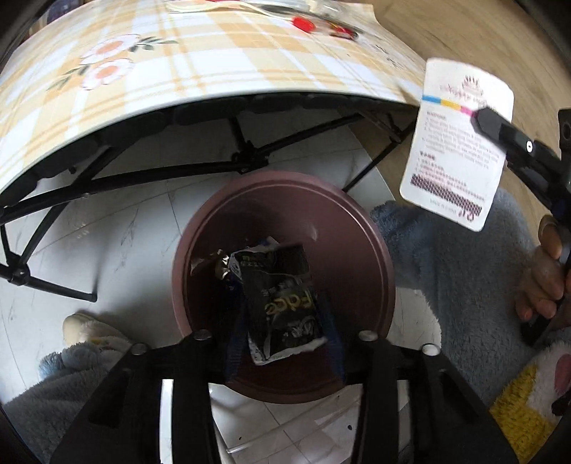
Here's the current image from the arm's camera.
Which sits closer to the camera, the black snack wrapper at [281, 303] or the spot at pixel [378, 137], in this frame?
the black snack wrapper at [281, 303]
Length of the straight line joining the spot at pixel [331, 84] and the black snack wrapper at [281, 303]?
roughly 11.7 cm
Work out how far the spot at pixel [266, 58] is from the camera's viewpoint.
roughly 8.3 cm
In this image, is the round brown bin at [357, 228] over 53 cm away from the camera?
no
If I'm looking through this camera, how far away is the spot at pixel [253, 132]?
roughly 68.2 cm
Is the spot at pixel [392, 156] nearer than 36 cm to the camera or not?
no
